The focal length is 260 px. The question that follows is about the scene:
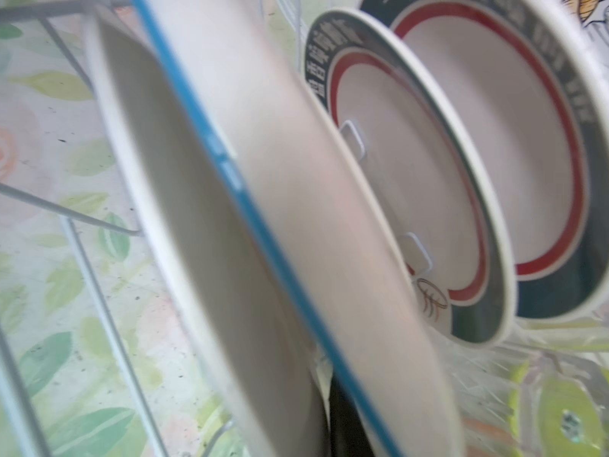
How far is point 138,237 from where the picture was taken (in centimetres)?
20.6

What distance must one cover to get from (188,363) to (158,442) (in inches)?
1.85

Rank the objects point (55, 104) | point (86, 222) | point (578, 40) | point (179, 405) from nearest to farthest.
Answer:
point (578, 40), point (179, 405), point (86, 222), point (55, 104)

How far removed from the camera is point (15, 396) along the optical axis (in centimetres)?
16.4

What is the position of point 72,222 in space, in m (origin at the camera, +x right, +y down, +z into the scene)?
(-0.173, -0.004, 0.200)

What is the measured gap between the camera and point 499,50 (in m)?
0.090

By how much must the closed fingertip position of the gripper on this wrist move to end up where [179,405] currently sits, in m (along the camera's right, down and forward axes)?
(-0.091, 0.061, 0.087)

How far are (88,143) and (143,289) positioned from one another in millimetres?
122

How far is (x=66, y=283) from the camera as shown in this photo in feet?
0.616

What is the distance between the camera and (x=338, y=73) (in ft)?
0.452

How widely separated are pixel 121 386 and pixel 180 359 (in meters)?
0.038

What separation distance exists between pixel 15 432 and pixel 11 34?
0.935 ft

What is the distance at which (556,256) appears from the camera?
0.345 feet

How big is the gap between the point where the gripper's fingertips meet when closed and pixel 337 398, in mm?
25

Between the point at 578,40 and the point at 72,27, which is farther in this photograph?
the point at 72,27

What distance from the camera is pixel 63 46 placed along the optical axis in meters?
0.239

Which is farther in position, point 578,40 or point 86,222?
point 86,222

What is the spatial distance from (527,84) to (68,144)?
11.58 inches

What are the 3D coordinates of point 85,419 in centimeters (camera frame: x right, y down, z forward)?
(-14.2, 11.6, 16.7)

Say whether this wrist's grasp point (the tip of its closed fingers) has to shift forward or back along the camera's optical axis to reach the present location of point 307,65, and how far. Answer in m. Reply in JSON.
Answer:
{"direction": "forward", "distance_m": 0.065}

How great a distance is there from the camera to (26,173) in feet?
0.670

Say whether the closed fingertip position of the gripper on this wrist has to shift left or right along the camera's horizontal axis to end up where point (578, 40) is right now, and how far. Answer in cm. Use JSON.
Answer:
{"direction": "right", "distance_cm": 6.8}

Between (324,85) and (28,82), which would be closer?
(324,85)

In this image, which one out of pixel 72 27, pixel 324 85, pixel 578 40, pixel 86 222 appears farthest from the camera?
pixel 72 27

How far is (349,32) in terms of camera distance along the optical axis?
11.1 centimetres

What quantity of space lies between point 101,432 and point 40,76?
10.32 inches

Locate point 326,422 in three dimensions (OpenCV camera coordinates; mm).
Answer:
(6, 52, 70)
